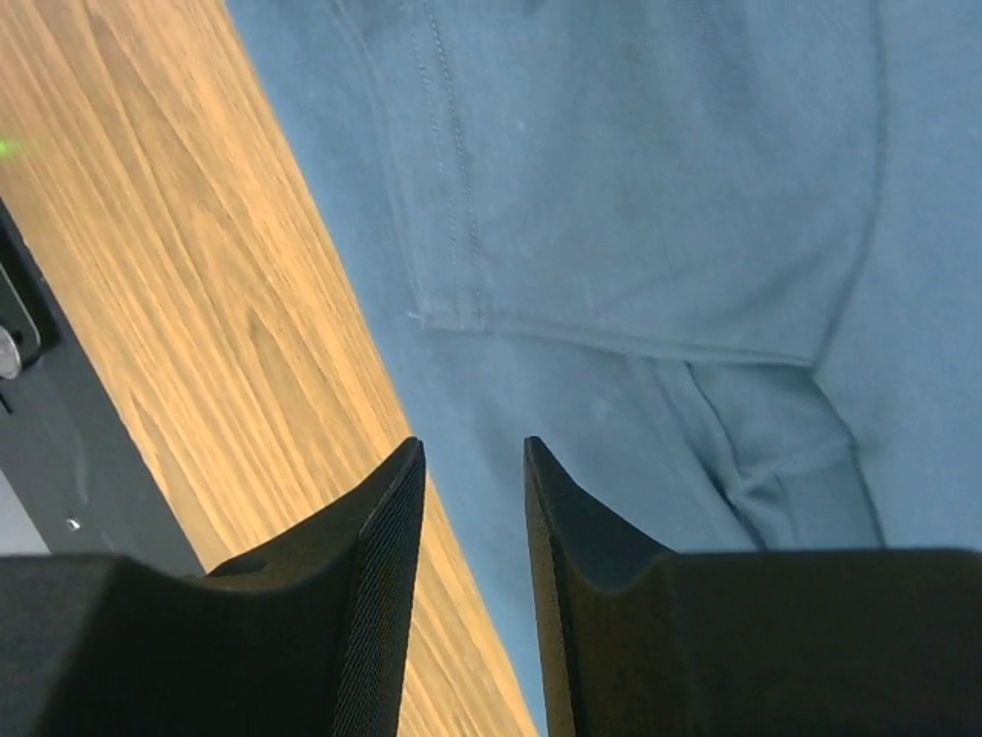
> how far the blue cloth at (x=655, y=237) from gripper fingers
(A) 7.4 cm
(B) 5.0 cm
A
